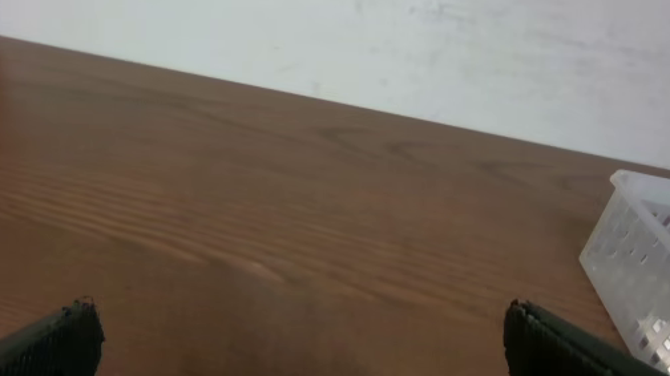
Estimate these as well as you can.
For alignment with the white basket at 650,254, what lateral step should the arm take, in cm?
24.5 right
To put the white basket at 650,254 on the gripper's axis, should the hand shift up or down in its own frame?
down
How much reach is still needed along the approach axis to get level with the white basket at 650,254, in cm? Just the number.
17.2
